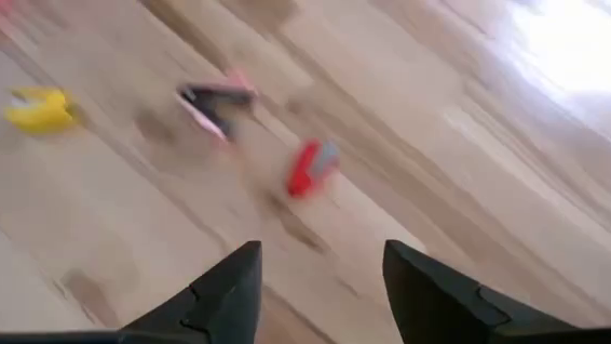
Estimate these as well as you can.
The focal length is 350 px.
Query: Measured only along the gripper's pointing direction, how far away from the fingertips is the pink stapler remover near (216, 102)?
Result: 17.1 centimetres
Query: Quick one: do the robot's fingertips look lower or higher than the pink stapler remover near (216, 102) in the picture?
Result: Lower
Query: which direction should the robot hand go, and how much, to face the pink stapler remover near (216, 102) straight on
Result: 6.8 centimetres to the left / 2.9 centimetres up
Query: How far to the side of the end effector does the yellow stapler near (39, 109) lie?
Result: 18.1 centimetres to the left
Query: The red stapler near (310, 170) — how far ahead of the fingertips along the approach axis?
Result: 13.3 centimetres
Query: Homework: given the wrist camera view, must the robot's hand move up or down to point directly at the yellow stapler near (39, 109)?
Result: Up
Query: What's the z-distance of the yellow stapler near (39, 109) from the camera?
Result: 23.2 centimetres
